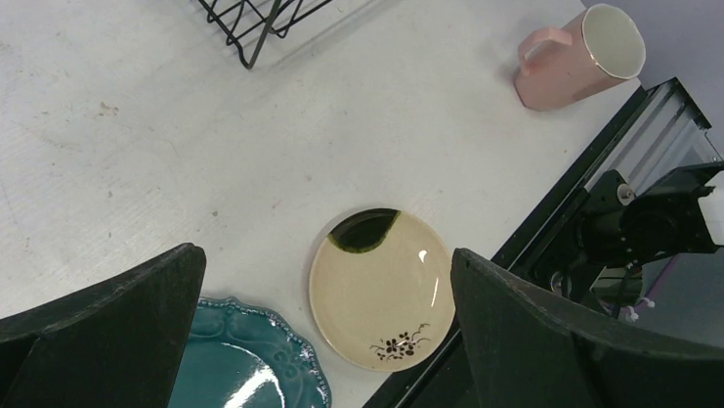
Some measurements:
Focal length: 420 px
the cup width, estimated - 0.08 m
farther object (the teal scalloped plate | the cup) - the cup
